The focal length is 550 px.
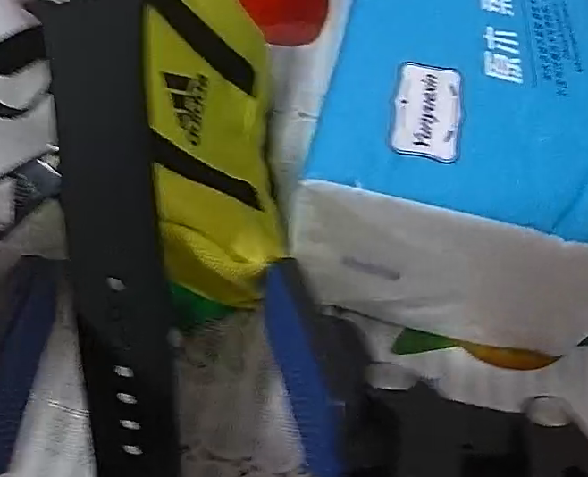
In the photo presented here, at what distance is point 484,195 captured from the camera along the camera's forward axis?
4.36 inches

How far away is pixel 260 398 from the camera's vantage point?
5.51 inches

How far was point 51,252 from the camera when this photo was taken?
11.8 cm

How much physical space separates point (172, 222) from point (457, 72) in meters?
0.076

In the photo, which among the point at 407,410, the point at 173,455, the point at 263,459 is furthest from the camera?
the point at 263,459

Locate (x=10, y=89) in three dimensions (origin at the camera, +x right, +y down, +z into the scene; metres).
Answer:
(-0.066, -0.034, 0.112)

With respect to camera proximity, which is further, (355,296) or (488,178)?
(355,296)

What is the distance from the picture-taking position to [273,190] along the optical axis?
0.176m

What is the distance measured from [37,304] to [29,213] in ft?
0.070

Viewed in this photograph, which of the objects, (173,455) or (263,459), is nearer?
(173,455)

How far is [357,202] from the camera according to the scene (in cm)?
11.4

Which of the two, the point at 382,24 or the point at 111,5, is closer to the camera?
the point at 111,5

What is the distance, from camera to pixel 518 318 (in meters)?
0.138

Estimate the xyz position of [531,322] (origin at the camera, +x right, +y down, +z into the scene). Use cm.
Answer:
(6.5, 2.5, 13.9)

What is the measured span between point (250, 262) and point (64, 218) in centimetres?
4.6

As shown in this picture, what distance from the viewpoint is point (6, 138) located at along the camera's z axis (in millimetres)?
109

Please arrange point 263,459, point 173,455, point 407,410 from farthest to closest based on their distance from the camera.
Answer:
point 263,459, point 173,455, point 407,410

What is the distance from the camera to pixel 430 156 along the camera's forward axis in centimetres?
11.4

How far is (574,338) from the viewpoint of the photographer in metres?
0.143

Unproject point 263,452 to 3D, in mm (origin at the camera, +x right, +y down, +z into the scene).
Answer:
(-5, 55, 133)

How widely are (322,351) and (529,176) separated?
0.060 meters

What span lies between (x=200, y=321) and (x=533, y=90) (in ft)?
0.344

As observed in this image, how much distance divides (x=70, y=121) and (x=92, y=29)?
18 mm
